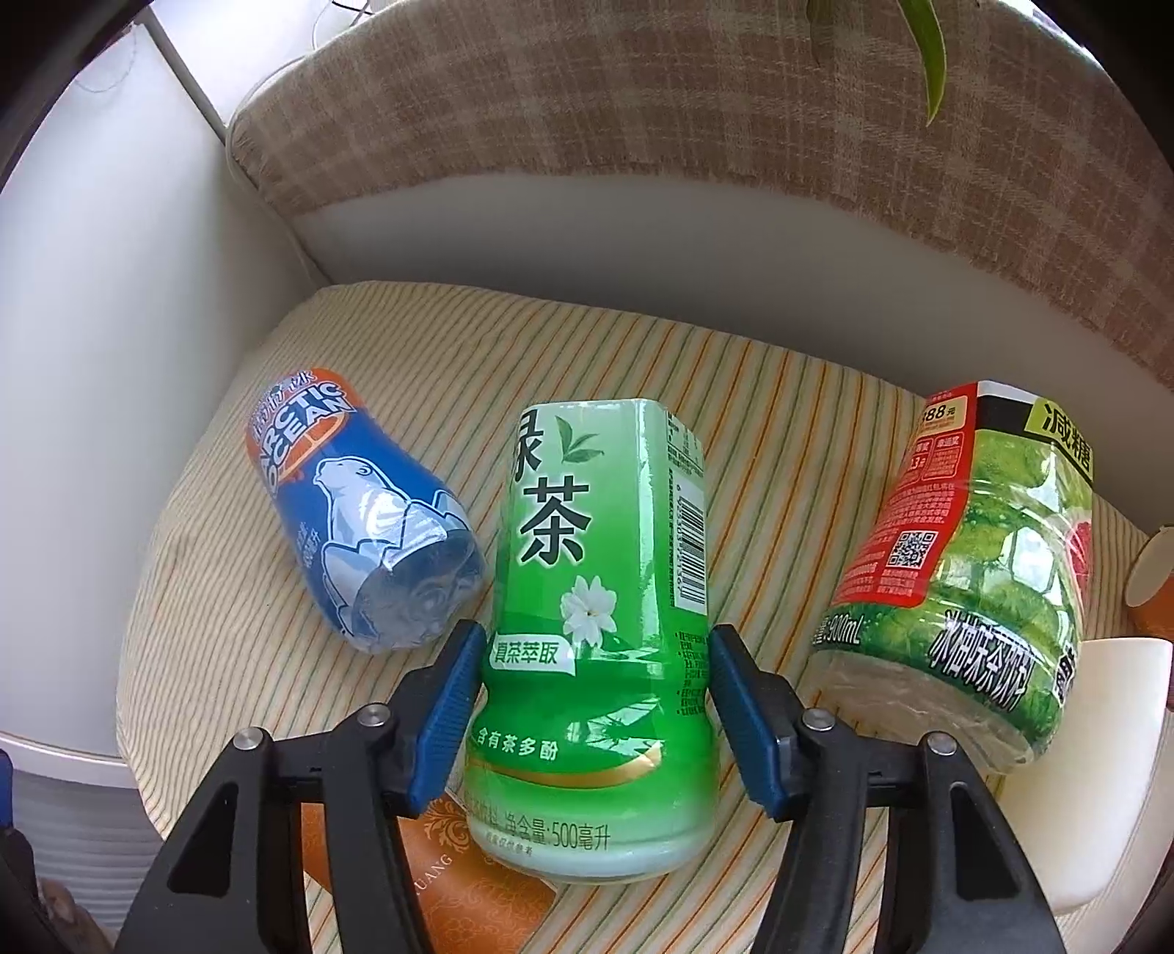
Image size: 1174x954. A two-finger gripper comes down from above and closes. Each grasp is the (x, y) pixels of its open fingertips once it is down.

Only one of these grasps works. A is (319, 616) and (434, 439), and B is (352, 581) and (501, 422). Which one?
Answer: A

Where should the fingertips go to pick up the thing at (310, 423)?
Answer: [[293, 559], [429, 425]]

